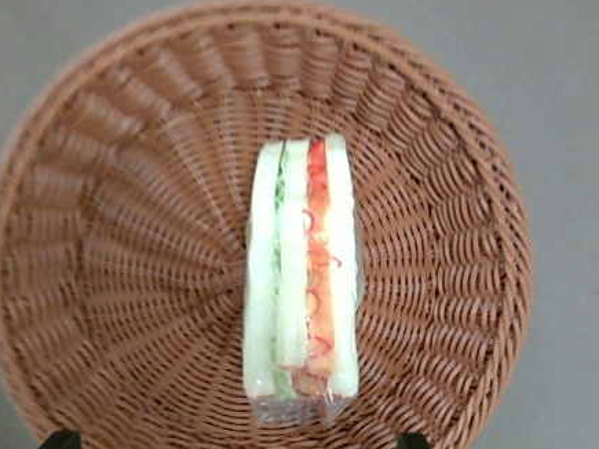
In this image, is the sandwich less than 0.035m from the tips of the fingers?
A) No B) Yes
A) No

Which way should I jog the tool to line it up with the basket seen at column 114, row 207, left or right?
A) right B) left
B) left

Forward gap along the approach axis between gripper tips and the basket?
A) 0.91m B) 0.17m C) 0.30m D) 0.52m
B) 0.17m

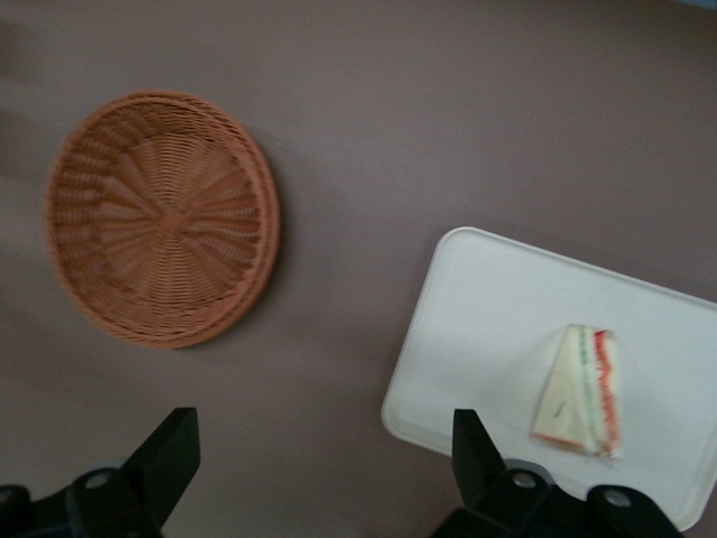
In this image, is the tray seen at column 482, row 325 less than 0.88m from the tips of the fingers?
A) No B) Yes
B) Yes

